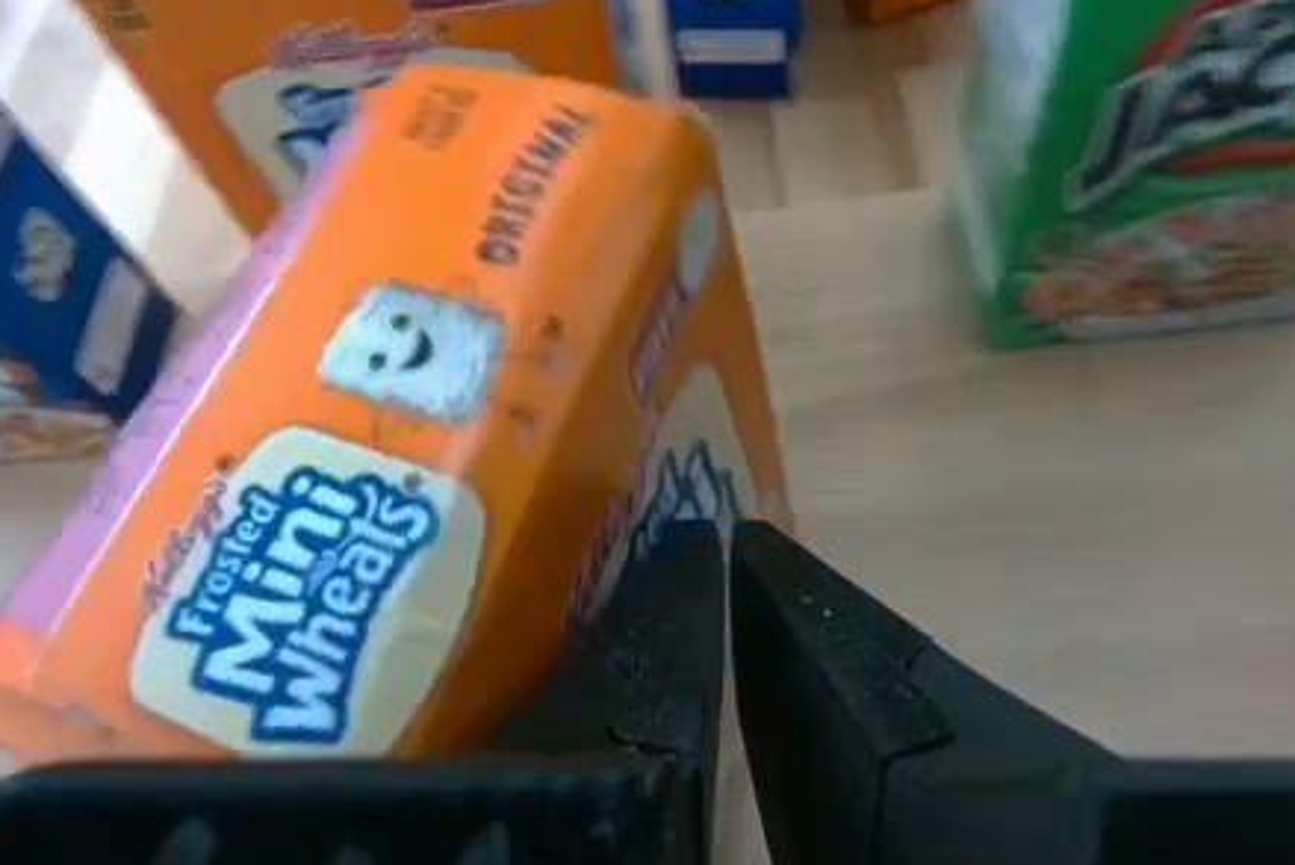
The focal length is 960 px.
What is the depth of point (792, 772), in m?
0.076
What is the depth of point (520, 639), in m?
0.072
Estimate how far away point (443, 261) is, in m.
0.079
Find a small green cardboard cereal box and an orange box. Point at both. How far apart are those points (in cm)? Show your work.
Small green cardboard cereal box: at (1261, 10), depth ≈ 13.7 cm
Orange box: at (461, 397), depth ≈ 7.2 cm
Difference across the image ≈ 11.7 cm
Depth difference = 13.7 - 7.2 = 6.5 cm
Straight-line distance = √(difference across the image² + depth difference²) = √(11.7² + 6.5²) = 13.4 cm
